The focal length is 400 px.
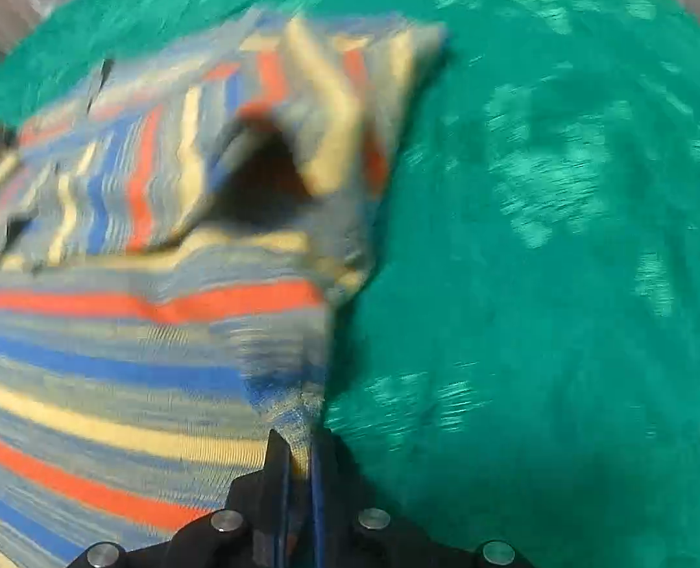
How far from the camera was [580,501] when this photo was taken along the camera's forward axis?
3.57 inches

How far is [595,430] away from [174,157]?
0.19 metres

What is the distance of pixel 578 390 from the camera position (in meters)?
0.10

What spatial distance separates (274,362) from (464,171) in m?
0.10

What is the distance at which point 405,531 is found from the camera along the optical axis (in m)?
0.07

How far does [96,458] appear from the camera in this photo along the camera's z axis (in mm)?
117

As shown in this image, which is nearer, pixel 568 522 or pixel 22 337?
pixel 568 522

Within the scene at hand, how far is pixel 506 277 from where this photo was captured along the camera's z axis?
0.412ft

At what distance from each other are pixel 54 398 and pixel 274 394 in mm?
106

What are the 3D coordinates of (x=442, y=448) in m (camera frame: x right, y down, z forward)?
(0.027, 0.046, 0.106)

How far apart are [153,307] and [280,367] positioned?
0.07 m

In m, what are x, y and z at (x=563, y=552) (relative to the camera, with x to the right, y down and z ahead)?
(0.065, 0.073, 0.085)

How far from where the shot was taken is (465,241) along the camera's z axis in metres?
0.13

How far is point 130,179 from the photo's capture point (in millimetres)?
162

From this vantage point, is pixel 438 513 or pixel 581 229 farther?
pixel 581 229

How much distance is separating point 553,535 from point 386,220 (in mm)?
117

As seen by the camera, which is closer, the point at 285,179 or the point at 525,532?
the point at 525,532

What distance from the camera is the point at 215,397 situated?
0.401 feet

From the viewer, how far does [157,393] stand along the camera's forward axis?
126mm

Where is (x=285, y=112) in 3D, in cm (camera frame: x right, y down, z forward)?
(-2.3, -6.7, 14.3)

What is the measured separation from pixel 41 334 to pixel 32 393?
0.098ft
